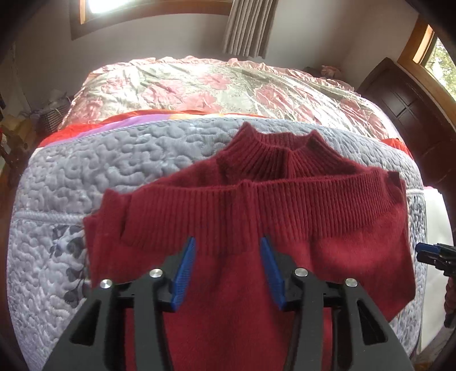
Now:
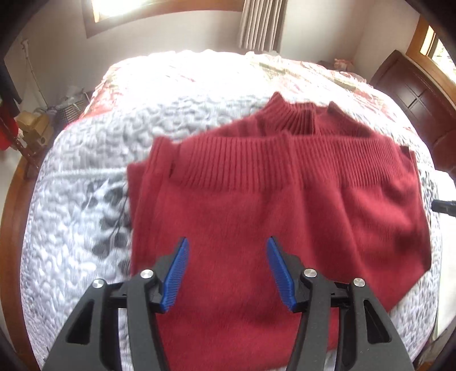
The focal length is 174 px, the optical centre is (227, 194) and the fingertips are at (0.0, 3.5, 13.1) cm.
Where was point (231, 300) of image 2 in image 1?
[190, 361]
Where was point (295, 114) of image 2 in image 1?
[267, 150]
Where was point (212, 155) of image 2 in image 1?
[163, 212]
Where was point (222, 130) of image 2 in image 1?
[176, 177]
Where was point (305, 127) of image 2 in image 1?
[276, 168]
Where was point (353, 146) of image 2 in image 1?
[333, 187]
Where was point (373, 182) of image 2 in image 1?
[352, 227]
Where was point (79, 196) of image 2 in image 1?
[46, 240]
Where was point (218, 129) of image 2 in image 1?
[173, 174]
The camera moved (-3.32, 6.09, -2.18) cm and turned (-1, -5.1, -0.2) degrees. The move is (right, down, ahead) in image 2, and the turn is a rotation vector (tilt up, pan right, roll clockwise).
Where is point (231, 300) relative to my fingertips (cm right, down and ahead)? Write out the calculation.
In image 1: (190, 361)
Lens distortion: too large to triangulate
Estimated depth ≈ 14.0 cm
Right of the camera ≈ 0.4 cm
Down from the camera ≈ 9.8 cm
Offset = (right, down, depth) - fingertips = (0.4, 9.8, 14.0) - (0.0, 3.5, 13.1) = (0.4, 6.3, 0.9) cm
Is that point where the fingertips would close? no
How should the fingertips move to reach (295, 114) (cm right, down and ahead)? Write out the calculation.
In image 1: (267, 150)
Lens distortion: too large to triangulate
Estimated depth ≈ 22.2 cm
Right of the camera ≈ 10.0 cm
Down from the camera ≈ -11.7 cm
Offset = (right, down, depth) - fingertips = (10.0, -11.7, 22.2) - (0.0, 3.5, 13.1) = (10.0, -15.2, 9.1) cm
Is that point where the fingertips would close? no
